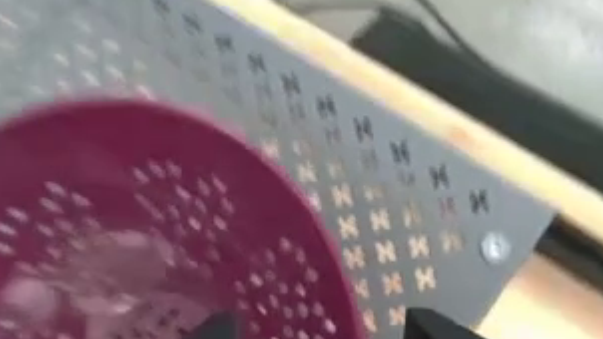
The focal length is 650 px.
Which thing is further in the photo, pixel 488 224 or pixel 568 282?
pixel 568 282

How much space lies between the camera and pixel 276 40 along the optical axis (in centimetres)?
25.0

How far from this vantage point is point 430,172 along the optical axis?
0.230 metres

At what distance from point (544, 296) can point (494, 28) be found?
990 mm

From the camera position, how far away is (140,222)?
218 mm

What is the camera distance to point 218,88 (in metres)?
0.250

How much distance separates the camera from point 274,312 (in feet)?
0.673

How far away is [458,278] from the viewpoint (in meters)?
0.220

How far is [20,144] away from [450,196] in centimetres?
13.9

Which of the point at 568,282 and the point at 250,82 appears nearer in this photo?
the point at 250,82

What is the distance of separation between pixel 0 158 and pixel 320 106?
11.0 cm

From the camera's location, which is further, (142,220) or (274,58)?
(274,58)

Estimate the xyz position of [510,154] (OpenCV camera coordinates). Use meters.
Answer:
(0.112, -0.007, 0.358)

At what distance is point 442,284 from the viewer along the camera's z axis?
22.1 cm

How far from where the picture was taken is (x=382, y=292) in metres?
0.224

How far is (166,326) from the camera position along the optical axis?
216 millimetres

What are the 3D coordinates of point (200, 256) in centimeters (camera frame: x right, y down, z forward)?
(-3.4, 2.9, 21.6)

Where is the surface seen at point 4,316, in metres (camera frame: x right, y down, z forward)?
(-0.101, 0.050, 0.214)

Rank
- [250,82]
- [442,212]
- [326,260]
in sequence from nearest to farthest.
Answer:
[326,260]
[442,212]
[250,82]

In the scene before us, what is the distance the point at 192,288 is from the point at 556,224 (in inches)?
8.08

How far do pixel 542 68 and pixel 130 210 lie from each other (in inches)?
44.55

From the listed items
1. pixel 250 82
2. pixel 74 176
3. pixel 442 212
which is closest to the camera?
pixel 74 176

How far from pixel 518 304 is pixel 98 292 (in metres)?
0.224
